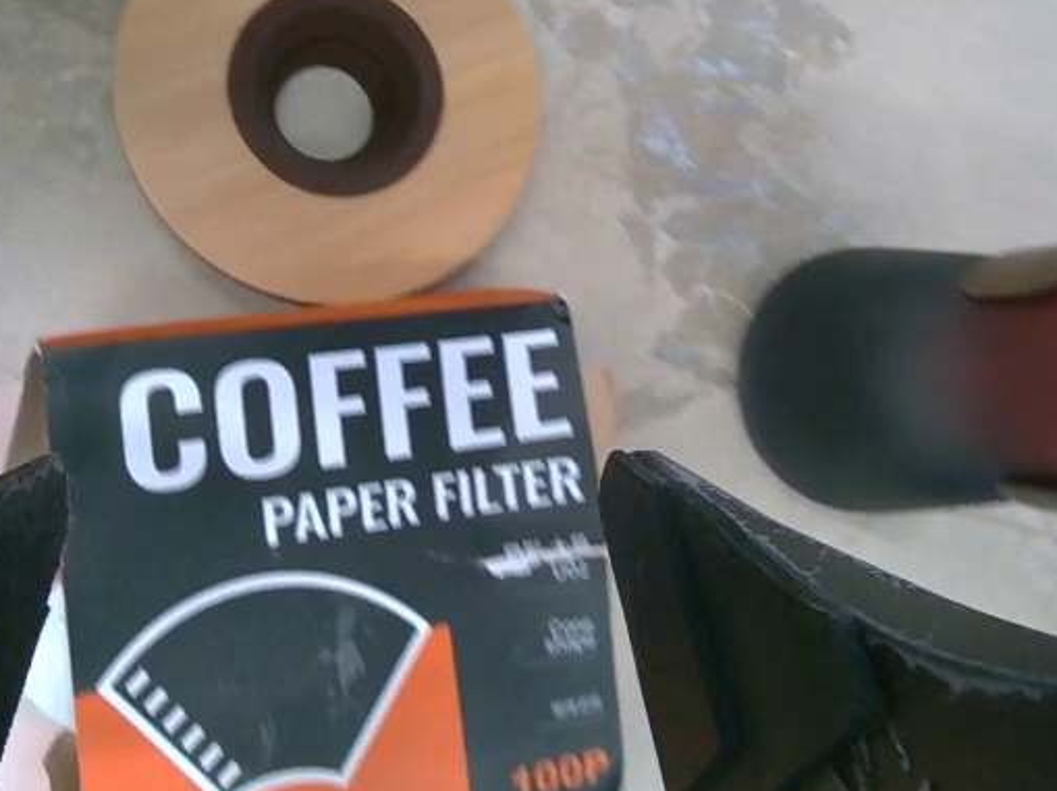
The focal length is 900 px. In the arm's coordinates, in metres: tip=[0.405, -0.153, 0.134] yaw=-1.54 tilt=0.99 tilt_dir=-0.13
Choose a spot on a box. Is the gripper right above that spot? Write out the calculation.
Box: at (347, 544)
Where the gripper would land: (297, 458)
Gap right in the picture ≈ 0.012 m
Gap up in the picture ≈ -0.020 m
Picture right, in the arm's axes = (cos(yaw), sin(yaw)) = (cos(-1.54), sin(-1.54)) = (0.031, -1.000)
Picture up, in the arm's axes = (-sin(yaw), cos(yaw)) = (1.000, 0.031)
Move = gap right × picture right + gap up × picture up = 0.012 × (0.031, -1.000) + (-0.020) × (1.000, 0.031) = (-0.020, -0.013) m
Target = tip + move = (0.405, -0.153) + (-0.020, -0.013) = (0.385, -0.166) m
Distance to move = √((-0.020)² + (-0.013)²) = 0.024 m
Lined up (within 0.02 m)? 0.024 ≥ 0.02, so no
